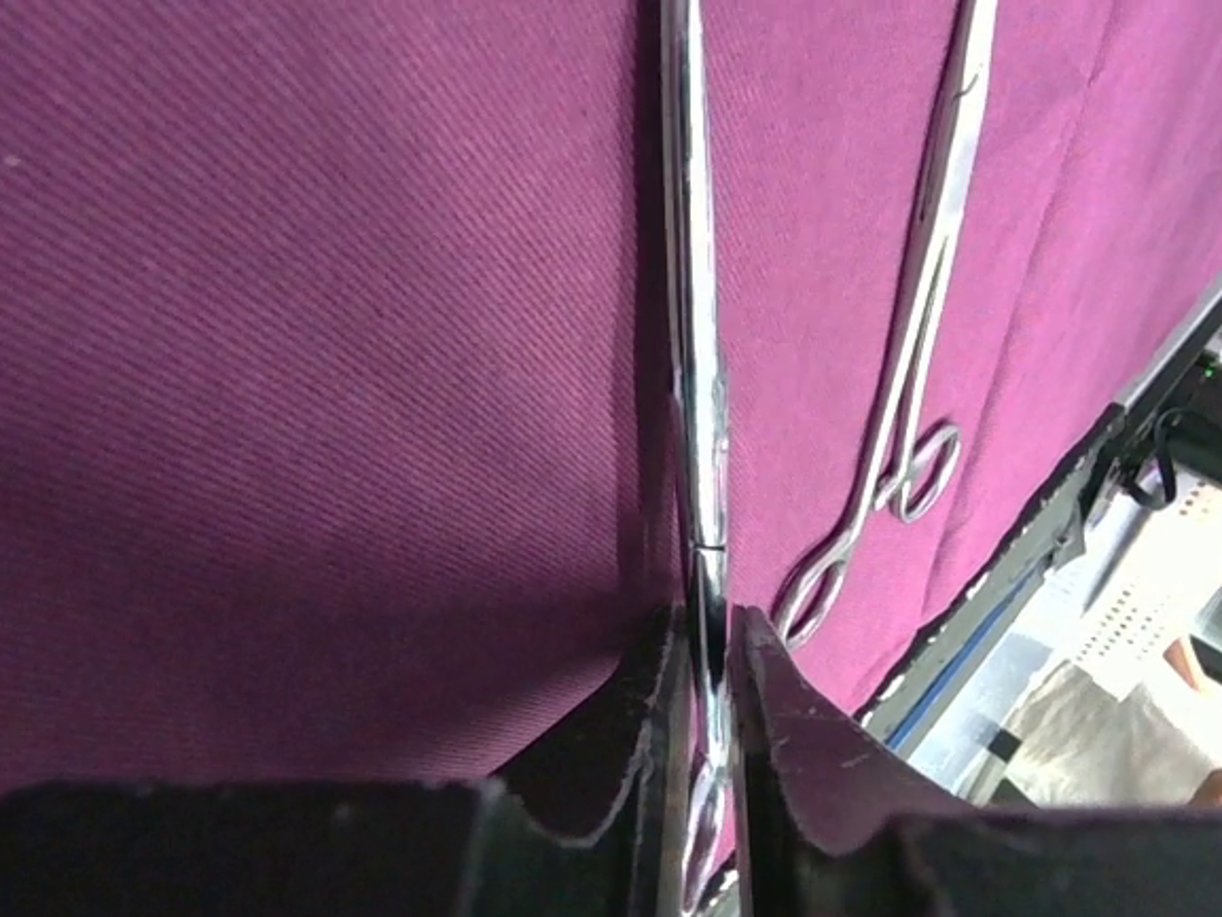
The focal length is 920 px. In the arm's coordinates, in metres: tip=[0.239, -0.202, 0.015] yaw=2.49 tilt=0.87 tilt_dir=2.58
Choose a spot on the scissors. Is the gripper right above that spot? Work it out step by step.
Scissors: pixel (911, 460)
Spot straight below the gripper: (687, 614)
Error right in the picture ~ 0.075 m
Error up in the picture ~ -0.017 m (as if seen from straight overhead; perspective puts the point's pixel above the landing spot)
Picture right, in the arm's axes = (cos(yaw), sin(yaw)) = (cos(2.49), sin(2.49)) = (-0.795, 0.606)
Picture up, in the arm's axes = (-sin(yaw), cos(yaw)) = (-0.606, -0.795)
Move = error right * picture right + error up * picture up = 0.075 * (-0.795, 0.606) + (-0.017) * (-0.606, -0.795) = (-0.049, 0.059) m
Target = tip + move = (0.239, -0.202) + (-0.049, 0.059) = (0.190, -0.143) m
Distance to move = sqrt((-0.049)**2 + 0.059**2) = 0.077 m
Lined up (within 0.02 m)? 0.077 >= 0.02, so no
